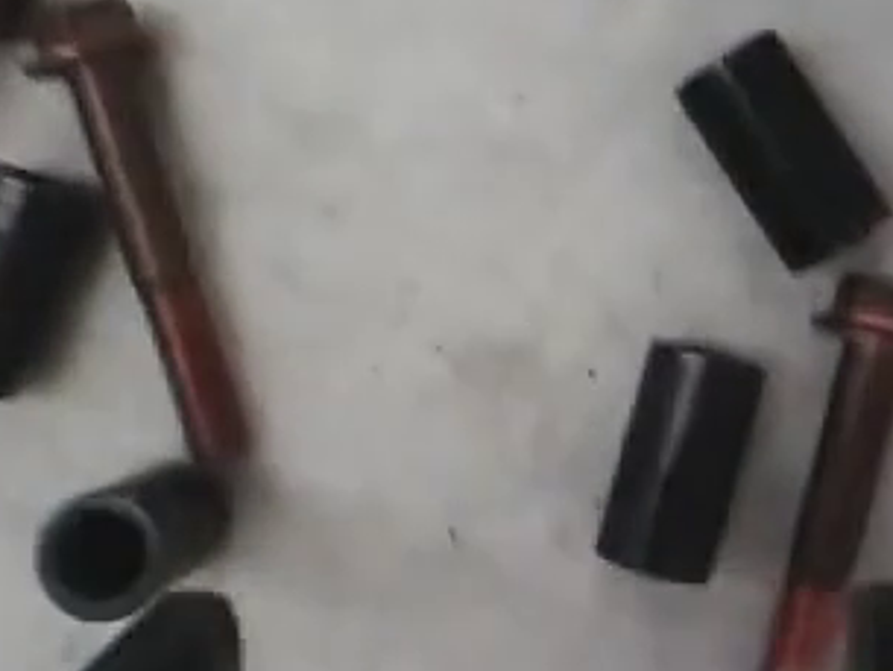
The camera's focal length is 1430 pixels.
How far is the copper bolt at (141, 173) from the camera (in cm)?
22.1
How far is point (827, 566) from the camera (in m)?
0.215
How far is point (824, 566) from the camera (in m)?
0.215
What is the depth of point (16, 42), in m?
0.229
